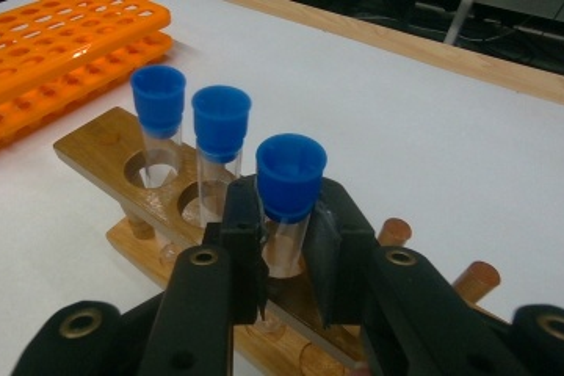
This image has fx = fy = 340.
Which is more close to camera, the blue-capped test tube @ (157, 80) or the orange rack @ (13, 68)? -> Of the blue-capped test tube @ (157, 80) and the orange rack @ (13, 68), the one in front from the camera's view is the blue-capped test tube.
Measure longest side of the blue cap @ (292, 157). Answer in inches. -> Measured along its longest side, the blue cap @ (292, 157) is about 0.8 in.
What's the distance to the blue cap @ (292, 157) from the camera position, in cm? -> The z-distance from the camera to the blue cap @ (292, 157) is 8.0 cm.
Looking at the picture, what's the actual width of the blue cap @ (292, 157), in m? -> Width-wise, the blue cap @ (292, 157) comes in at 0.014 m.
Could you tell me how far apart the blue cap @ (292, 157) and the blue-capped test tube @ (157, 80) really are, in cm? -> The 3D distance between the blue cap @ (292, 157) and the blue-capped test tube @ (157, 80) comes to 5.4 cm.
